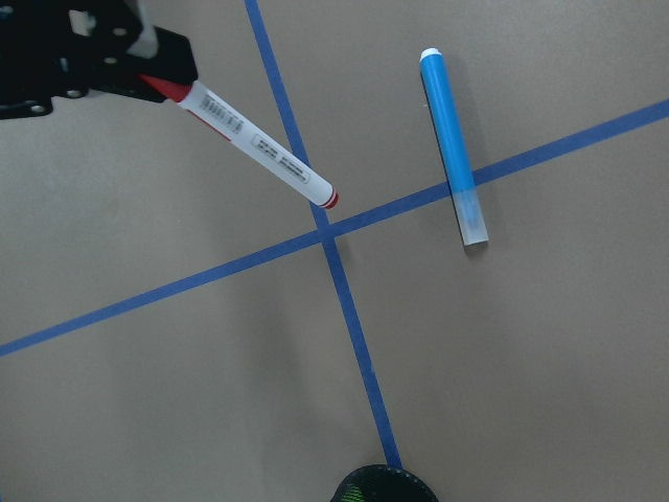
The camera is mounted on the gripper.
measured depth of point (21, 478) (millimetres): 452
point (225, 187) vs point (602, 462) depth delta (millimetres): 92
point (183, 363) camera range (millimetres): 393
camera proximity point (540, 475) vs point (206, 391): point (540, 475)
lens-to-point (446, 447) distance (millimetres): 322
